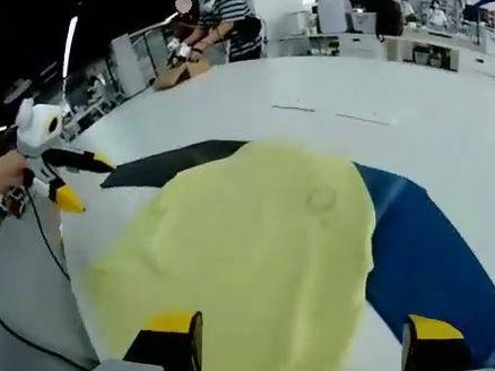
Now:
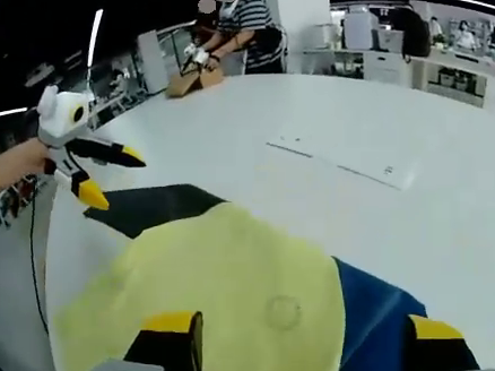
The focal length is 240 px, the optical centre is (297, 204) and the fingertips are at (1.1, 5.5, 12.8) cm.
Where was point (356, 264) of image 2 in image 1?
[369, 165]
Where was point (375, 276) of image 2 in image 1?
[383, 170]
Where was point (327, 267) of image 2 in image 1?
[347, 166]
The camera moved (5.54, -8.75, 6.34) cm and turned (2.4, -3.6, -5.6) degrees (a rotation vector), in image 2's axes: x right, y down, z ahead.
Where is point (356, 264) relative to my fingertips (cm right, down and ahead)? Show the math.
Same point in image 1: (369, 165)
Lens distortion: small
With the camera's turn undone = (369, 165) rotated by (-2.4, 3.6, 5.6) degrees = (388, 183)
Parallax in y = 183 - 264 = -81 px
Pixels from centre = 183 - 204 = -21 px
Depth = (focal length × move down - pixels from centre × move ahead) / parallax = (240 × (-8.75) - (-21) × 6.34) / (-81) = (-2100 - (-133.14)) / (-81) = -1966.86 / (-81) = 24.3 cm
Right of the camera ≈ 6.2 cm
Down from the camera ≈ 6.4 cm
From the fingertips = (right, down, depth) - fingertips = (6.2, 6.4, 24.3) - (1.1, 5.5, 12.8) = (5.1, 0.9, 11.5) cm
If I closed now, would that point be between the fingertips? no
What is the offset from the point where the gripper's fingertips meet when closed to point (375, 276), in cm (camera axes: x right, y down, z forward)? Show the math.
Same point in image 1: (383, 170)
Lens distortion: too large to triangulate
Depth ≈ 22.0 cm
Right of the camera ≈ 7.6 cm
Down from the camera ≈ 7.1 cm
From the fingertips = (right, down, depth) - fingertips = (7.6, 7.1, 22.0) - (1.1, 5.5, 12.8) = (6.5, 1.6, 9.2) cm
If I closed now, would that point be between the fingertips? no
